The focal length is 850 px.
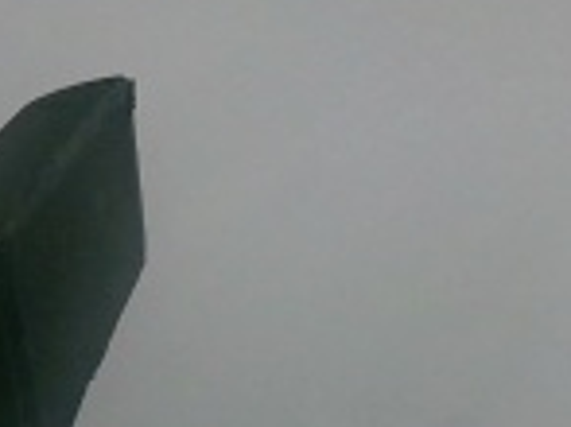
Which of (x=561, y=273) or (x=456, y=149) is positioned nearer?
(x=561, y=273)

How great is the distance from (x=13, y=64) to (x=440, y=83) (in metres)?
0.14

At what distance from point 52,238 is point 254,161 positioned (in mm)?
167

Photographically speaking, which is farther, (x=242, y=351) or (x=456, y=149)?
(x=456, y=149)

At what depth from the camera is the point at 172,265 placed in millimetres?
224

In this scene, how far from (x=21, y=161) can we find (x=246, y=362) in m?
0.13

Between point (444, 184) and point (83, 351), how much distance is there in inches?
6.61

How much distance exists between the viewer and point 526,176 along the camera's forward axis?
245 mm

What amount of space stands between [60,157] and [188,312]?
0.435 ft

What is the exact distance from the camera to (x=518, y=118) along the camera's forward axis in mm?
261

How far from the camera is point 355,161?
0.813 feet

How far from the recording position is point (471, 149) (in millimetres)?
252

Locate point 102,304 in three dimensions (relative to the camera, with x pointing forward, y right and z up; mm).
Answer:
(95, -20, -10)

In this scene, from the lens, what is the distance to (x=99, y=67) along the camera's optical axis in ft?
0.90

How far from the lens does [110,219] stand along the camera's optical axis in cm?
9.7

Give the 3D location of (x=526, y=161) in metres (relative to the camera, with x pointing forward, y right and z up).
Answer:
(0.249, 0.073, 0.016)

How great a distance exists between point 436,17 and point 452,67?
2.7cm

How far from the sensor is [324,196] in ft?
0.79

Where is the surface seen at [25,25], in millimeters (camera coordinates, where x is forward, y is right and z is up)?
(285, -86, 63)

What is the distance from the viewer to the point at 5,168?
85mm
